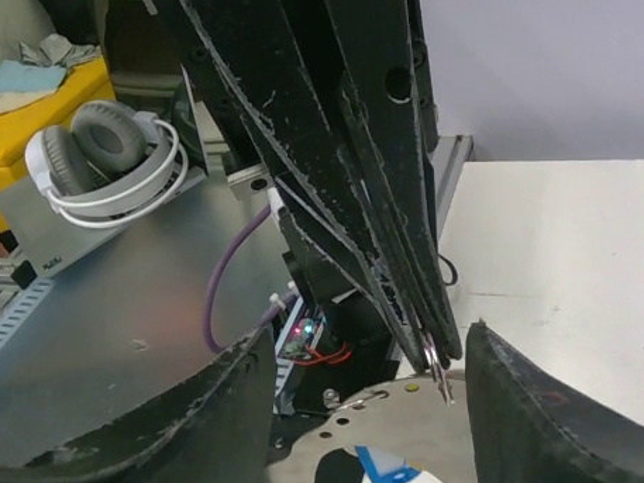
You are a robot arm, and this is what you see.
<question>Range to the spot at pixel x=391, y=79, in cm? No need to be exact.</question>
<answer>About 16 centimeters.</answer>
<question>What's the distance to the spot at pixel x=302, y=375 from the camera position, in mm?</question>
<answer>About 540 millimeters.</answer>
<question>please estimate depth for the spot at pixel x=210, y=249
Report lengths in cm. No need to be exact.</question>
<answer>About 73 centimeters.</answer>
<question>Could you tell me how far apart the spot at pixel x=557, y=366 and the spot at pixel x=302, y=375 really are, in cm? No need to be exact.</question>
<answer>About 22 centimeters.</answer>
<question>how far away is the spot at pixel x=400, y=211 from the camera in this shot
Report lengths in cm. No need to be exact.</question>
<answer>About 17 centimeters.</answer>
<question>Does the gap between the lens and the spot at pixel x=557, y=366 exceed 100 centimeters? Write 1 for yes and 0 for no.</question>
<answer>0</answer>
